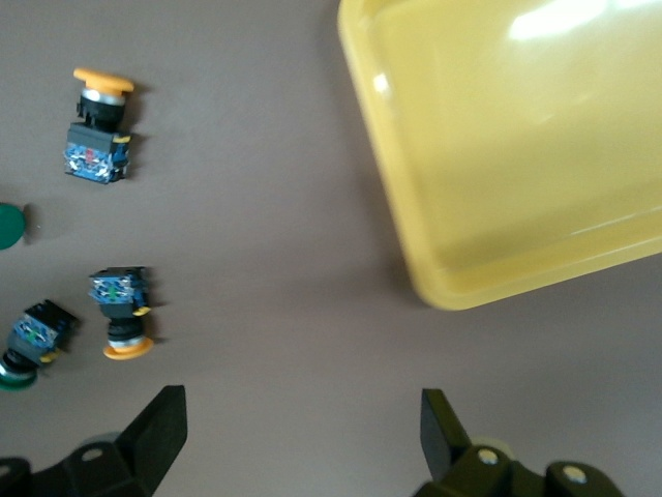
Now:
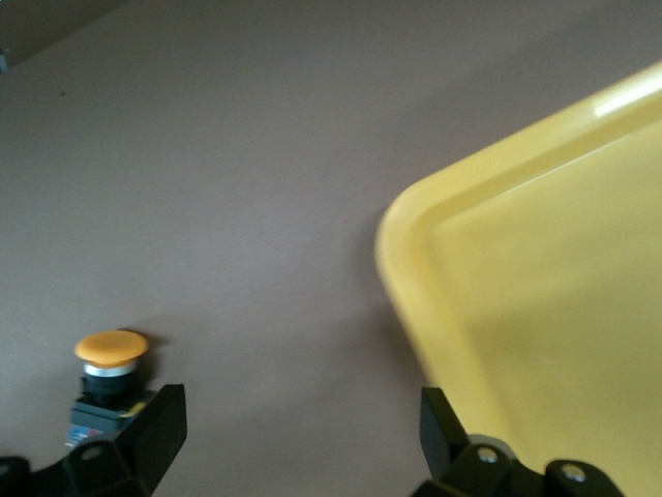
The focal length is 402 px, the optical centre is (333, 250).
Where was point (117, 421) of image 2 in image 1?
[110, 142]
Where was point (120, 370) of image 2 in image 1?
[111, 99]
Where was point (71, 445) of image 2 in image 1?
[66, 163]
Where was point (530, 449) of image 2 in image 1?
[424, 188]
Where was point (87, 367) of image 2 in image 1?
[82, 90]
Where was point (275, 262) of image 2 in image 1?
[251, 25]
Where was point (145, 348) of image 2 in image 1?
[131, 87]
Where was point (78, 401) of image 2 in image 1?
[74, 124]
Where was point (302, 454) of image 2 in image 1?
[260, 188]
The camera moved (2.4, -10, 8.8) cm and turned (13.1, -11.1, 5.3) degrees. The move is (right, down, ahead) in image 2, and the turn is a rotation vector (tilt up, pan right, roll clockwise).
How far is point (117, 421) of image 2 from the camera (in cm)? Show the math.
Same point in image 1: (110, 142)
Lens distortion: small
Without the rotation = (110, 142) rotated by (-13.1, 11.1, -5.3) degrees = (204, 257)
Disparity in y = 257 − 421 = -164 px
Pixels from centre = 257 − 250 = 7 px
Depth = (focal length × move down − pixels from centre × move ahead) ÷ disparity = (402 × (-10) − 7 × 8.8) ÷ (-164) = (-4020 − 61.6) ÷ (-164) = -4081.6 ÷ (-164) = 24.9 cm
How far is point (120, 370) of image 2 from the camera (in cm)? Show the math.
Same point in image 1: (111, 99)
Lens distortion: small
Without the rotation = (111, 99) rotated by (-13.1, 11.1, -5.3) degrees = (205, 220)
Disparity in y = 220 − 370 = -150 px
Pixels from centre = 220 − 250 = -30 px
Depth = (focal length × move down − pixels from centre × move ahead) ÷ disparity = (402 × (-10) − (-30) × 8.8) ÷ (-150) = (-4020 − (-264)) ÷ (-150) = -3756 ÷ (-150) = 25.0 cm
